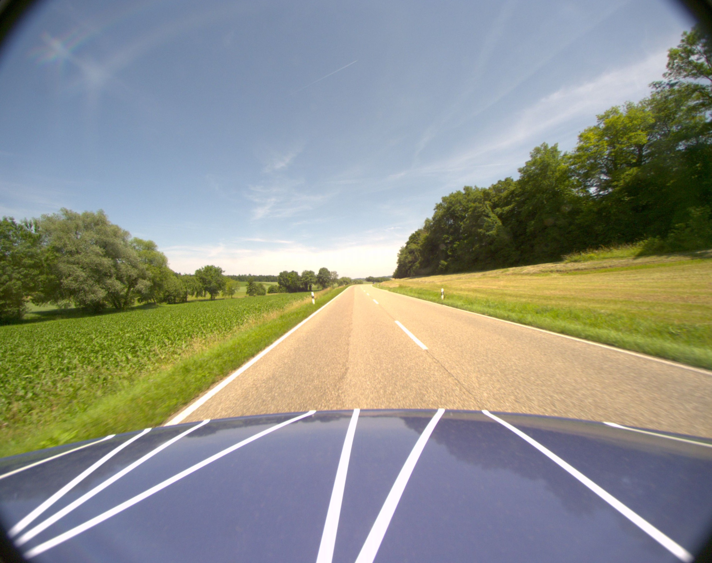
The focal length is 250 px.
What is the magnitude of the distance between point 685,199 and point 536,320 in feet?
105

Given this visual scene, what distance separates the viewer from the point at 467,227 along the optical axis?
191 ft

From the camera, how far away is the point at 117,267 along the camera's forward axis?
58.8 meters

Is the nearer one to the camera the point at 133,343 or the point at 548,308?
the point at 548,308

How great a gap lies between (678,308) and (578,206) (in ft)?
112

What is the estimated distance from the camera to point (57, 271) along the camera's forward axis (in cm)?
4767

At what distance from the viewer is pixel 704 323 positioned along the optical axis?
20.0 ft

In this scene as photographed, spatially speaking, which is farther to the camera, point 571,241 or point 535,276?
point 571,241

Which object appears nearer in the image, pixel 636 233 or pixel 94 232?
pixel 636 233

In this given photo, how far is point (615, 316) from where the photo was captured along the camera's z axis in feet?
25.4

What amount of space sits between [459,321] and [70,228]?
7635 centimetres

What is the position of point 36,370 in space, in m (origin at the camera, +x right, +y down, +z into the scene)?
(-11.94, 3.20, 9.31)

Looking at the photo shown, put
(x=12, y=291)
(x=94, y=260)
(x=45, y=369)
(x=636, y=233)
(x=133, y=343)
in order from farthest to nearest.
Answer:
(x=94, y=260)
(x=12, y=291)
(x=636, y=233)
(x=133, y=343)
(x=45, y=369)

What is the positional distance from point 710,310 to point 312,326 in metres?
11.9

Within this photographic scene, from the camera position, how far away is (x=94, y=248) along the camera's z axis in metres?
52.0

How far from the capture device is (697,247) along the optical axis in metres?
17.3

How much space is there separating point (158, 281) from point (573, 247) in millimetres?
95282

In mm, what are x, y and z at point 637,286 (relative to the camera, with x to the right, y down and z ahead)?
(13656, 126, 12190)

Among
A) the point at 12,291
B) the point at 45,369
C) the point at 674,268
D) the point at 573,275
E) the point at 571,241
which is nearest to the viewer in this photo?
the point at 45,369

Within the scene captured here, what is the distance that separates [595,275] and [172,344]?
27.7 metres

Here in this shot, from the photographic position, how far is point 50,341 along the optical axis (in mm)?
18235

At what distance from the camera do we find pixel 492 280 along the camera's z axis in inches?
1024

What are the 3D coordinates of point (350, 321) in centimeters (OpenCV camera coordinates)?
(-29, 155, 1041)
